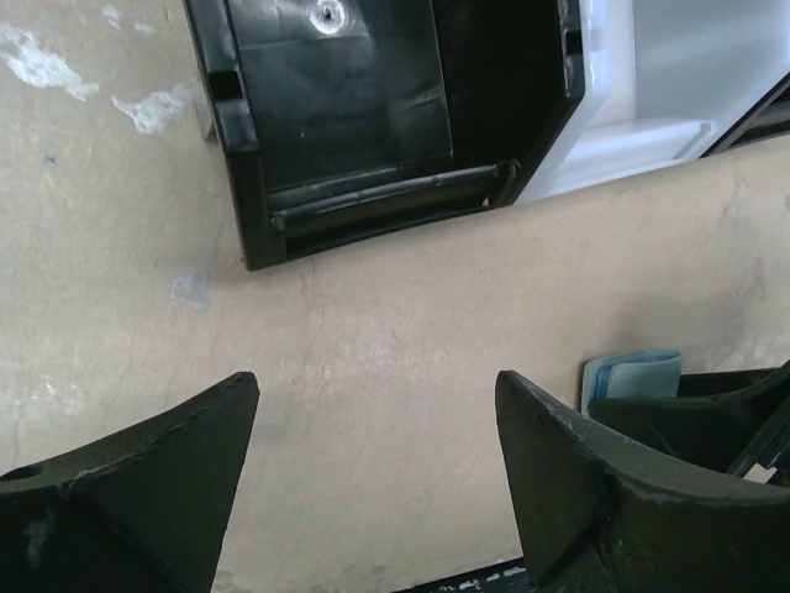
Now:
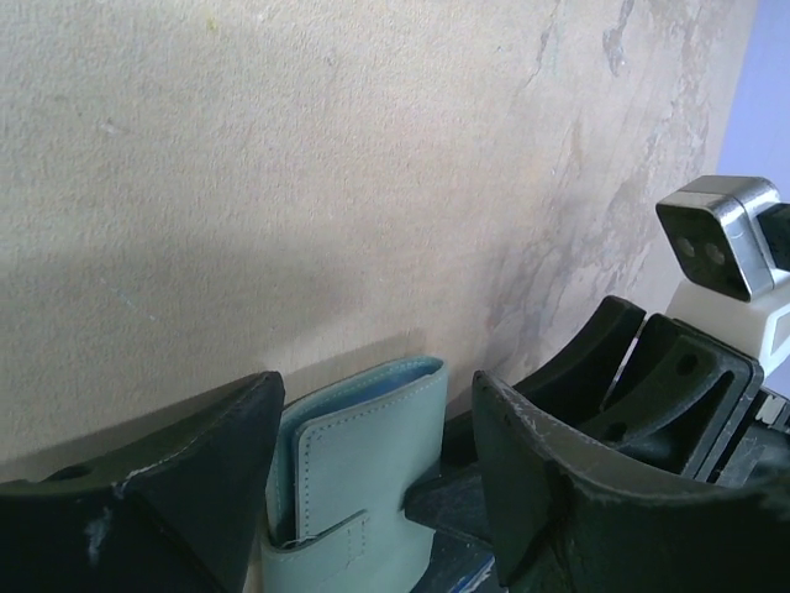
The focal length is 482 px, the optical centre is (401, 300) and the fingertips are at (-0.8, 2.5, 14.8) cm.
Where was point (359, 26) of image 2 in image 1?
[598, 226]
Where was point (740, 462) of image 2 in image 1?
out of view
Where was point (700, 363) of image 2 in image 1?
out of view
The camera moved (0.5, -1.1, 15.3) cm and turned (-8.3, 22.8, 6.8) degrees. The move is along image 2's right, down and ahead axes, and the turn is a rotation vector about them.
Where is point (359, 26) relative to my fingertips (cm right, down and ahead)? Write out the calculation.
In image 1: (598, 226)
Lens distortion: small
With the camera's turn undone = (598, 226) rotated by (8.3, -22.8, -6.8) degrees = (386, 149)
Disparity in y = 149 − 26 = 123 px
Pixels from centre = 149 − 300 = -151 px
Depth = (focal length × move down − pixels from centre × move ahead) ÷ disparity = (482 × (-1.1) − (-151) × 15.3) ÷ 123 = (-530.2 − (-2310.3)) ÷ 123 = 1780.1 ÷ 123 = 14.5 cm
Right of the camera = (x − centre x) × depth ÷ focal length = (359 − 401) × 14.5 ÷ 482 = -1.3 cm
Down from the camera = (y − centre y) × depth ÷ focal length = (26 − 300) × 14.5 ÷ 482 = -8.2 cm
Offset = (right, down, depth) − fingertips = (-1.3, -8.2, 14.5) − (-0.8, 2.5, 14.8) = (-0.5, -10.7, -0.3) cm
Between the fingers? no
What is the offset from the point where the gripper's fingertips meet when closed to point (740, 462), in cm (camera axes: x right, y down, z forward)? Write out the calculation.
In image 1: out of view, so can't triangulate
Depth by eye ≈ 16.6 cm
Right of the camera ≈ 11.9 cm
Down from the camera ≈ 5.7 cm
Offset = (right, down, depth) − fingertips = (11.9, 5.7, 16.6) − (-0.8, 2.5, 14.8) = (12.7, 3.2, 1.8) cm
Between the fingers? no
